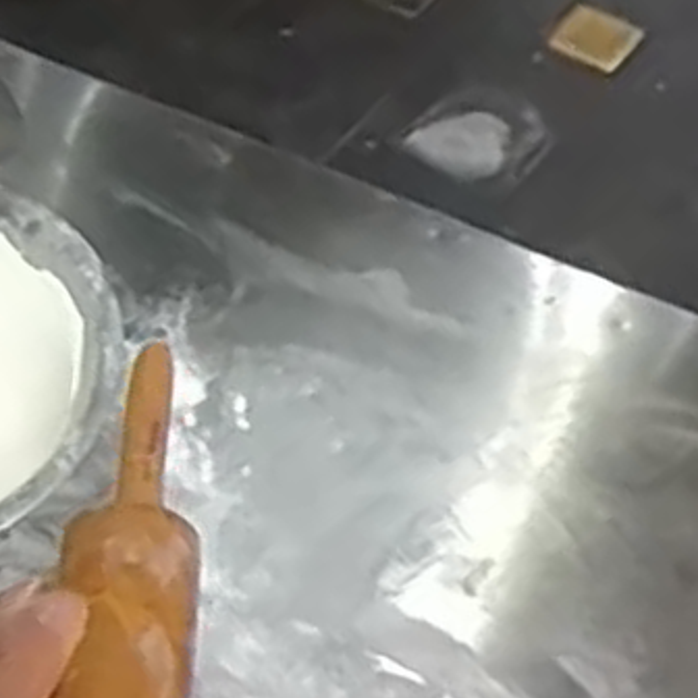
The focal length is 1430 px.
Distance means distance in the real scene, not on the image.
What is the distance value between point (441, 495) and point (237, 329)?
6.88 inches

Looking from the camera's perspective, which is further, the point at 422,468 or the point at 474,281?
the point at 474,281

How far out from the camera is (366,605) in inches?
32.26

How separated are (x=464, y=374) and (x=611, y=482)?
4.47 inches

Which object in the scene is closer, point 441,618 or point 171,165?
point 441,618

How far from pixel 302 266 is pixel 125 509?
465mm

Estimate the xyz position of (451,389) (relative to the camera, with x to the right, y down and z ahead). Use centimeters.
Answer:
(6.4, 2.5, 91.2)

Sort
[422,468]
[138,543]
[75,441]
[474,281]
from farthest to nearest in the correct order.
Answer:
1. [474,281]
2. [422,468]
3. [75,441]
4. [138,543]

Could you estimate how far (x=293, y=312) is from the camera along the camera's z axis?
0.943m

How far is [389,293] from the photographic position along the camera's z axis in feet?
3.154

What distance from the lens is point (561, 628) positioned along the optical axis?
2.682ft

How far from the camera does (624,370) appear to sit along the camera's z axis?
91.7cm

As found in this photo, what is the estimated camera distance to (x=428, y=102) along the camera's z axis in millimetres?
2154

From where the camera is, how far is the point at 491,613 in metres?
0.821

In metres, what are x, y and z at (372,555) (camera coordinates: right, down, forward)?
(0.013, 0.119, 0.838)

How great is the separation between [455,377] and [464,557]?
130mm

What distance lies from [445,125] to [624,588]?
139.1 centimetres

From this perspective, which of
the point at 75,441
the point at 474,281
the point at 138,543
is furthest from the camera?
the point at 474,281

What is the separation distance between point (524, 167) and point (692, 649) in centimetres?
137.9

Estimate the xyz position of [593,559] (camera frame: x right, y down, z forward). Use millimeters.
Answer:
(140, 121, 845)

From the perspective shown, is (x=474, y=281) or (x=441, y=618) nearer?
(x=441, y=618)

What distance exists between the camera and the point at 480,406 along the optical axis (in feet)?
2.968

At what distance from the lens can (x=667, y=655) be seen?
0.813 m
